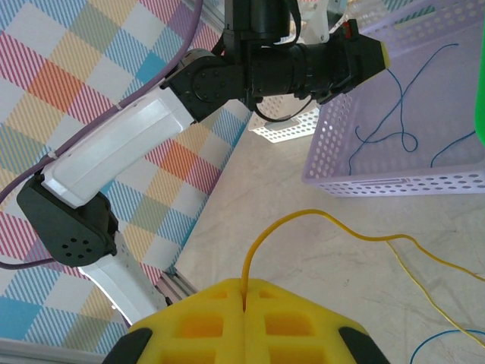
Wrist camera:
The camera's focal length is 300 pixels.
Estimate the distance between the camera and the spot at pixel <90, 176>. (in centimeters) Roughly is fine. Spell it out.

thirty-three centimetres

what depth is the spot at pixel <419, 325> at
(in centimeters) Roughly is fine. Spell it out.

thirty-five centimetres

Which of the spot at pixel <214, 199> and the spot at pixel <55, 234> is at the greater distance from the camera?

the spot at pixel <214, 199>

Is the spot at pixel <456, 100> nearer to the camera than the spot at pixel <44, 302>, or the other way round?

the spot at pixel <456, 100>

Compute the norm of the vector from the spot at pixel <90, 176> to the spot at pixel <44, 302>. (in centimeters) Roughly is fine. Spell it out.

fifty-eight centimetres

